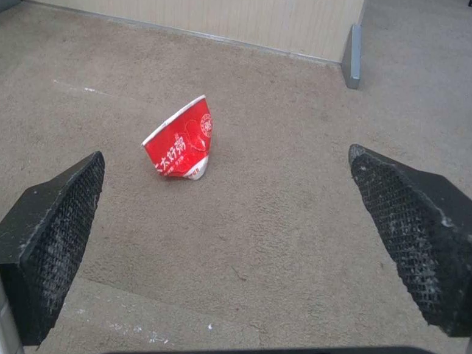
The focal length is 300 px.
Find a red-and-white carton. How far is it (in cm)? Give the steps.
Pixel: (180, 143)
Opposite edges: (156, 169), (213, 126)
Apparent size = √((213 − 156)² + (169 − 126)²) = 71 px
Actual size ≈ 13.5 cm
Distance = focal length × actual size / apparent size = 300 × 13.5 / 71 = 57.0 cm
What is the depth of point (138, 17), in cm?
111.7
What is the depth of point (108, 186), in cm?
55.6
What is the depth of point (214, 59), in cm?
95.2
